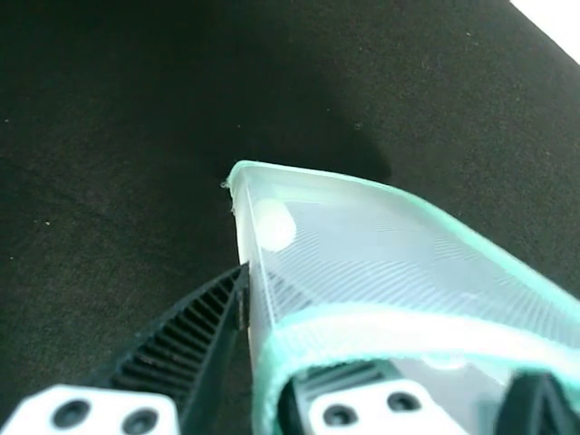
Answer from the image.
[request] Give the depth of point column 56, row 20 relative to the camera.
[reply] Its depth is about 20.0 cm.
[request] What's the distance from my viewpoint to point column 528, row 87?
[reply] The camera is 24.3 cm from point column 528, row 87.
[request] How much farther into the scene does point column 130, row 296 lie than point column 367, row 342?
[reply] I'd say 13.8 cm.
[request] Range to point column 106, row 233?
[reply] About 22.4 cm.
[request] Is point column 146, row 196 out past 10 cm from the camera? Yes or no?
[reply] Yes
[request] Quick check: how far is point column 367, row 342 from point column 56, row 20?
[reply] I get 20.7 cm.
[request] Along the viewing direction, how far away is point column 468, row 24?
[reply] Its depth is about 23.1 cm.
